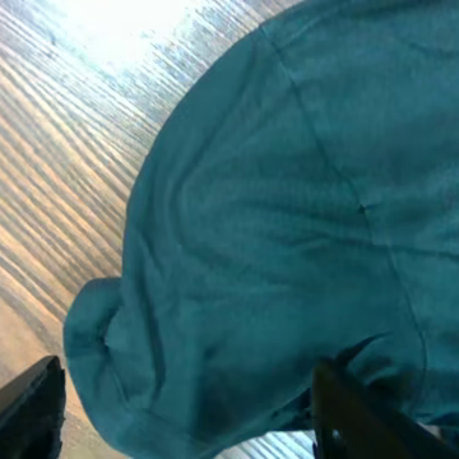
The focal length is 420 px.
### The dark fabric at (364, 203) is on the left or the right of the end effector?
Right

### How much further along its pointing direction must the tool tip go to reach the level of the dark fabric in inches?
4.7 in

